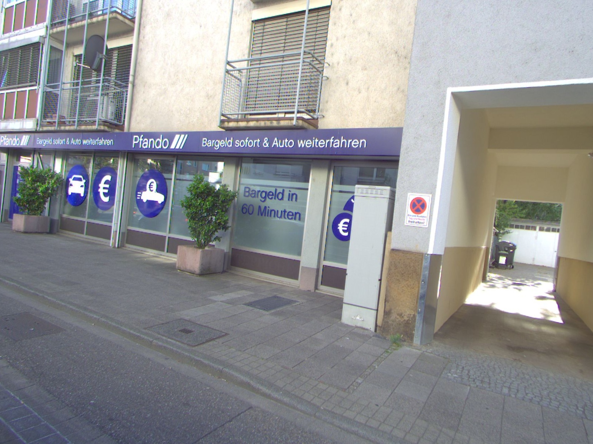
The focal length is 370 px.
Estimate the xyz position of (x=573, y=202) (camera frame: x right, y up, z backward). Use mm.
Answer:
(8016, 547, -10059)

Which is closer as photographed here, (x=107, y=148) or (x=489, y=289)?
(x=107, y=148)

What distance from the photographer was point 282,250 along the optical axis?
7432 millimetres

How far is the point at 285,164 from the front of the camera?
329 inches

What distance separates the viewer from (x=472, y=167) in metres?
6.75

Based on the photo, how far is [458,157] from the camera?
505 centimetres

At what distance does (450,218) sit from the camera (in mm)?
4802

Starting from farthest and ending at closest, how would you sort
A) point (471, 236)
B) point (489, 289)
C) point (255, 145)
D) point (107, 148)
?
point (489, 289) → point (107, 148) → point (471, 236) → point (255, 145)

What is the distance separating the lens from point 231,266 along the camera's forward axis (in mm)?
8035

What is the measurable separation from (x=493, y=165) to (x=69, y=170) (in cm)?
1296

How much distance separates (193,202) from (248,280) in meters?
1.83

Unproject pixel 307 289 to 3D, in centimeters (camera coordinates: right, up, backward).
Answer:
(22, -124, -690)

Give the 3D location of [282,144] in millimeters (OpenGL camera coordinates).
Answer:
(-251, 1375, -6835)

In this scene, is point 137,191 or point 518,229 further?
point 518,229

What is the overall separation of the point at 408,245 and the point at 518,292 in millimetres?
8290

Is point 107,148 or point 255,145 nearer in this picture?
point 255,145

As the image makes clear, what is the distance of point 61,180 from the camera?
38.1 feet

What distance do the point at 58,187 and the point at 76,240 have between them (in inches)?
75.2

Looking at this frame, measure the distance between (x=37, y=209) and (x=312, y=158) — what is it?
9.11 m

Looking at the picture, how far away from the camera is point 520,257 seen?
25449 millimetres

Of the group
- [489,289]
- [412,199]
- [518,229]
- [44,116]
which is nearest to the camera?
[412,199]

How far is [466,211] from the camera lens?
21.6 feet

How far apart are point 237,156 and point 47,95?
23.6 feet
